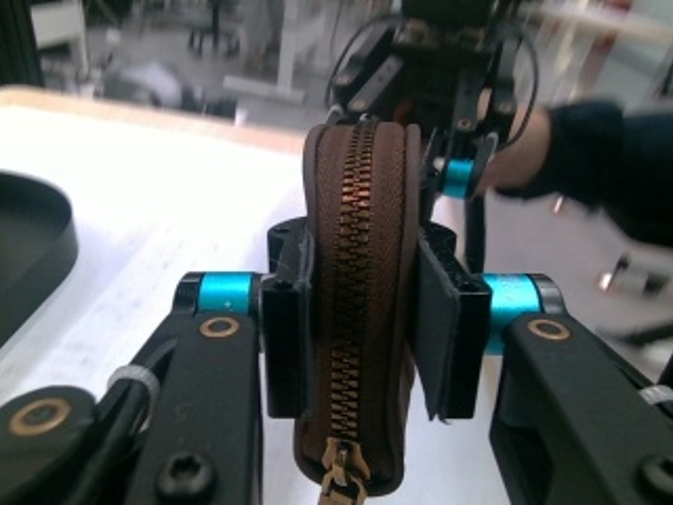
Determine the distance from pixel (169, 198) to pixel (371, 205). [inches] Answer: 13 in.
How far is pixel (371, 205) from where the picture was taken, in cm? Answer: 9 cm.
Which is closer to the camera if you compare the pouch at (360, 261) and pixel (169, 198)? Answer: The pouch at (360, 261).
